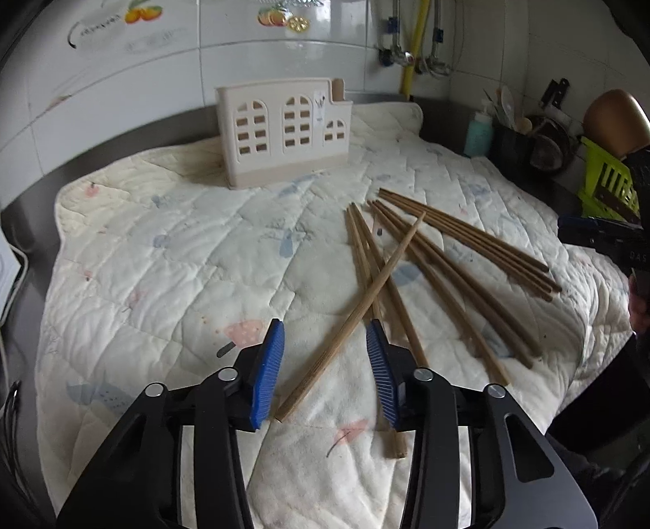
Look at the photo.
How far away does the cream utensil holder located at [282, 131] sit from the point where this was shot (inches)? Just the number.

11.6

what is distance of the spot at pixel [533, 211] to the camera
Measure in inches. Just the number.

12.3

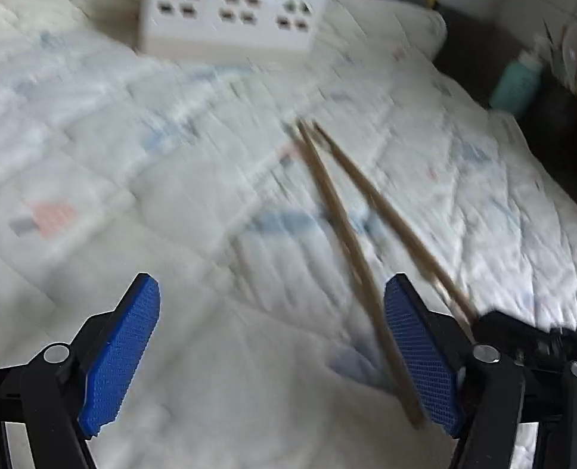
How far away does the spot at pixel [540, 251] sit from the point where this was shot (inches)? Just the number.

10.8

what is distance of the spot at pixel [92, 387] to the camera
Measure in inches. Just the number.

2.6

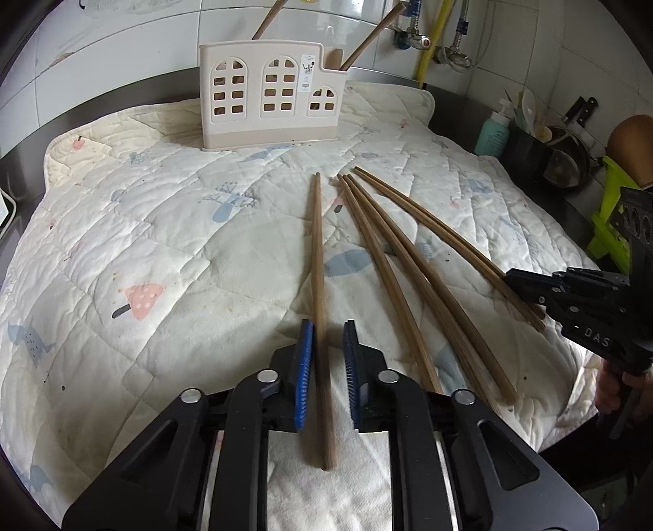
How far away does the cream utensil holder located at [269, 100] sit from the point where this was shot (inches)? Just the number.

10.0

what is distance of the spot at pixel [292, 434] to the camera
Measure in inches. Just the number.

3.5

